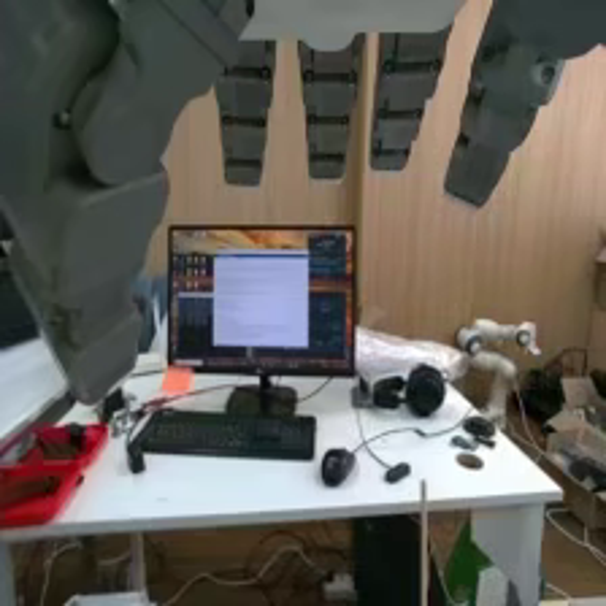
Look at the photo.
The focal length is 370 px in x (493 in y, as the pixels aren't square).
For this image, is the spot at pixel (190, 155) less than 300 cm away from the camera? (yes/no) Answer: yes
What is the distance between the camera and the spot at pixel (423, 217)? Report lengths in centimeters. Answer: 253.9 cm
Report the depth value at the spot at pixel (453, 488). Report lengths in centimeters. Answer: 76.9 cm
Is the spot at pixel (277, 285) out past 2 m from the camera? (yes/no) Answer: no
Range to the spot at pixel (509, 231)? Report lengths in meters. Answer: 2.683 m
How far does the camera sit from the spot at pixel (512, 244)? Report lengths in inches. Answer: 106.2 in
